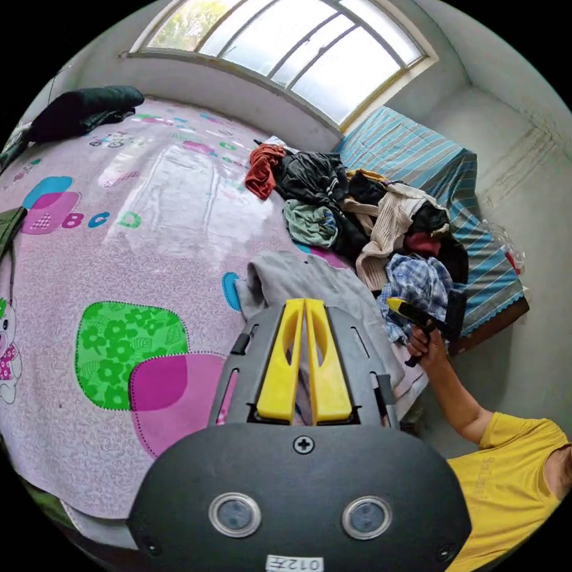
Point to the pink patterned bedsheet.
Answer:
(109,245)

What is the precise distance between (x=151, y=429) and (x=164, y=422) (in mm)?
17

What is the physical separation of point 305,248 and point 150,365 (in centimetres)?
42.0

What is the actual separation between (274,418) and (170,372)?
17.0 cm

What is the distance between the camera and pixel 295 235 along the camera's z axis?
0.482m

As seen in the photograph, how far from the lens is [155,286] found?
21.6cm

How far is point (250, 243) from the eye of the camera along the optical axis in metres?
0.375

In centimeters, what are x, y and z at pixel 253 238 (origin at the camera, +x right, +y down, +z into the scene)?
(-6.9, -10.2, 39.1)

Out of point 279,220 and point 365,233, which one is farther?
point 365,233

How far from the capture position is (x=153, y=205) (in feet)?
0.948

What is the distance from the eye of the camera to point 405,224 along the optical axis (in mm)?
645

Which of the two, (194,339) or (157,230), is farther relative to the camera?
(157,230)

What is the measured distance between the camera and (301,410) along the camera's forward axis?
21.2 centimetres

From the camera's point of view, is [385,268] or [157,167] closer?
[157,167]

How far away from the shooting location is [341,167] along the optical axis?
0.776 m

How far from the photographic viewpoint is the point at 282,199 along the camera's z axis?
59.6 cm

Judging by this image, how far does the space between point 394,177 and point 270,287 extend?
4.016ft

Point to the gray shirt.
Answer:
(296,279)

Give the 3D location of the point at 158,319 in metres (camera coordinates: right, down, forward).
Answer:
(-0.155, 0.037, 0.195)
